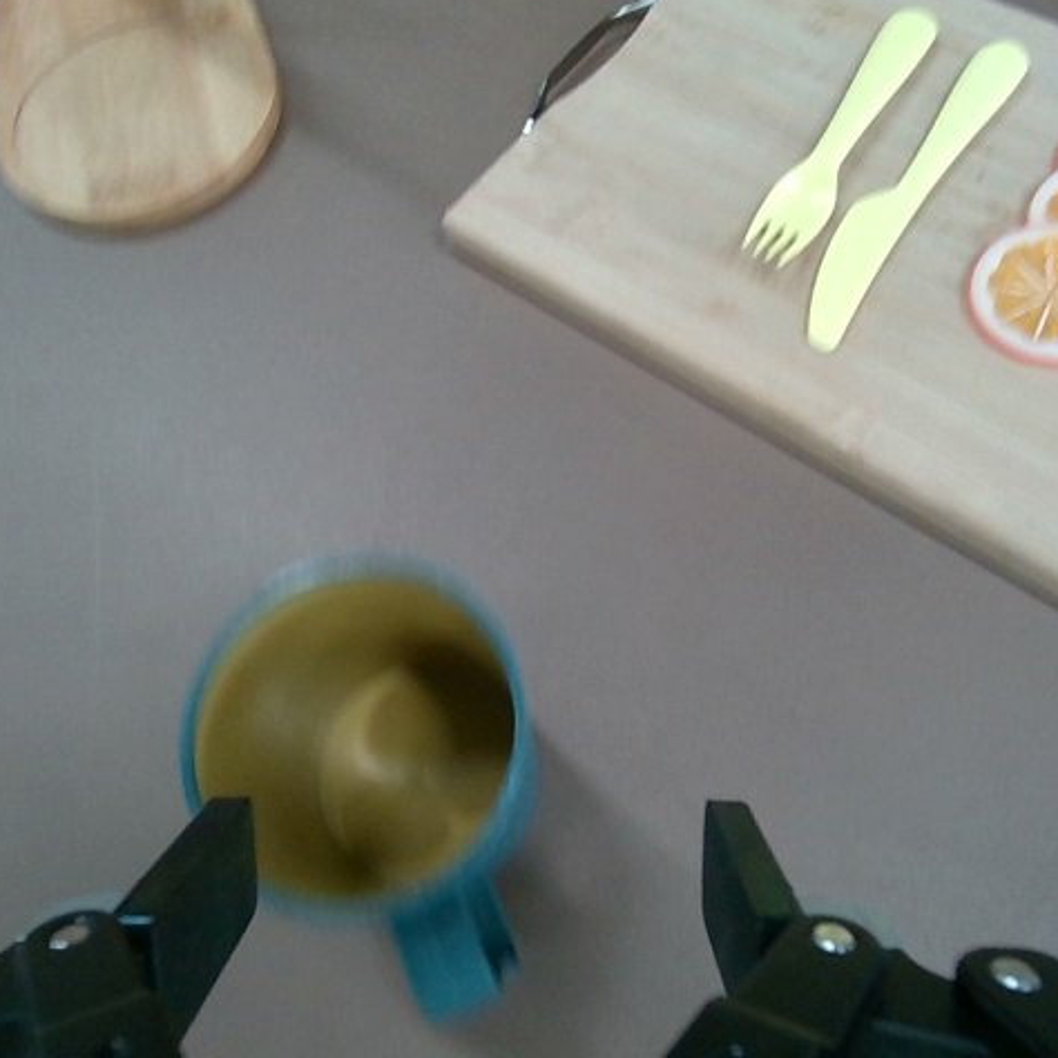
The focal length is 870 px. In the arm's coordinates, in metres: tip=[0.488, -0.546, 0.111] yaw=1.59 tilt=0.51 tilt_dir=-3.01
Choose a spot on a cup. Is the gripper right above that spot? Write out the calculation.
Cup: at (358, 699)
Spot straight below the gripper: (526, 880)
Offset right in the image ≈ -0.046 m
Offset up in the image ≈ 0.049 m
Image right, in the arm's axes = (cos(yaw), sin(yaw)) = (cos(1.59), sin(1.59)) = (-0.019, 1.000)
Image up, in the arm's axes = (-sin(yaw), cos(yaw)) = (-1.000, -0.019)
Move = offset right × image right + offset up × image up = -0.046 × (-0.019, 1.000) + 0.049 × (-1.000, -0.019) = (-0.048, -0.047) m
New position = tip + move = (0.488, -0.546) + (-0.048, -0.047) = (0.440, -0.593) m
Length of the move = √((-0.048)² + (-0.047)²) = 0.067 m
Lined up (within 0.02 m)? 0.067 ≥ 0.02, so no
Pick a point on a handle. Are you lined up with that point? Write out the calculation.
Handle: at (458, 945)
Spot straight below the gripper: (526, 880)
Offset right in the image ≈ -0.014 m
Offset up in the image ≈ -0.018 m
Image right, in the arm's axes = (cos(yaw), sin(yaw)) = (cos(1.59), sin(1.59)) = (-0.019, 1.000)
Image up, in the arm's axes = (-sin(yaw), cos(yaw)) = (-1.000, -0.019)
Move = offset right × image right + offset up × image up = -0.014 × (-0.019, 1.000) + (-0.018) × (-1.000, -0.019) = (0.018, -0.014) m
New position = tip + move = (0.488, -0.546) + (0.018, -0.014) = (0.506, -0.560) m
Length of the move = √(0.018² + (-0.014)²) = 0.023 m
Lined up (within 0.02 m)? 0.023 ≥ 0.02, so no
